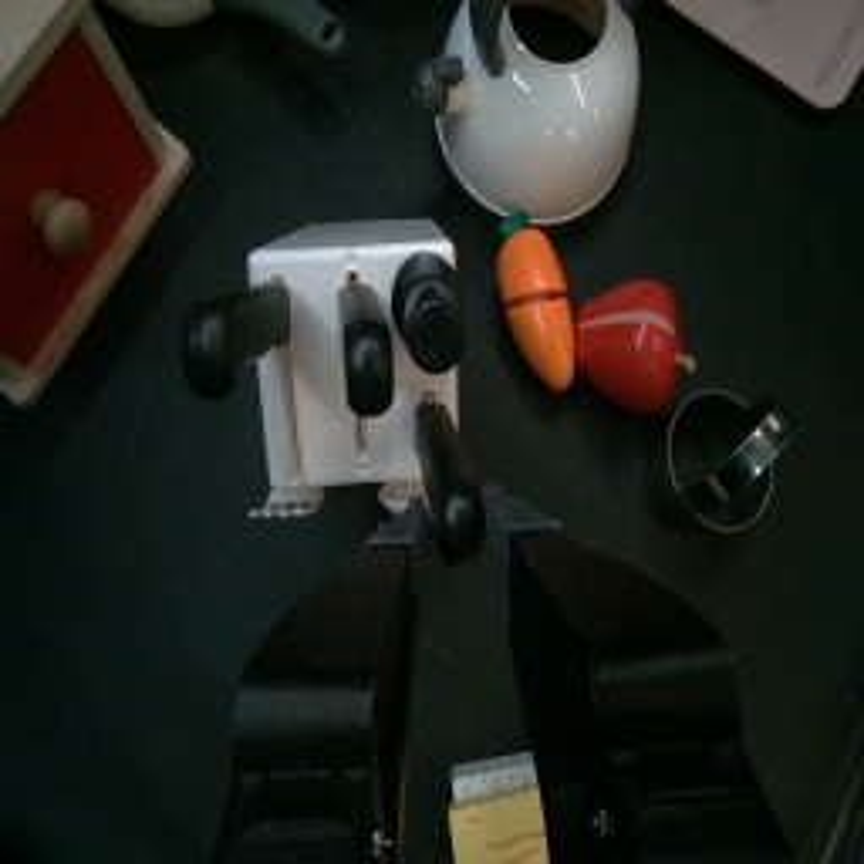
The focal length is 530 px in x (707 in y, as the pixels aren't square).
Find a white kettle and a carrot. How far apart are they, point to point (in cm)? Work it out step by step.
White kettle: at (541, 102), depth ~ 27.5 cm
Carrot: at (531, 298), depth ~ 28.7 cm
Difference across the image ~ 7.5 cm
Depth difference = 28.7 - 27.5 = 1.2 cm
Total distance = sqrt(difference across the image**2 + depth difference**2) = sqrt(7.5**2 + 1.2**2) = 7.6 cm
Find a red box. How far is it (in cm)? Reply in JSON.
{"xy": [89, 187], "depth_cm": 27.3}
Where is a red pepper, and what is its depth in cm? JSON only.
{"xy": [626, 339], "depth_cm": 27.3}
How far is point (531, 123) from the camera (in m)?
0.279
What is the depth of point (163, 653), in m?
0.279
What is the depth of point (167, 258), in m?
0.317
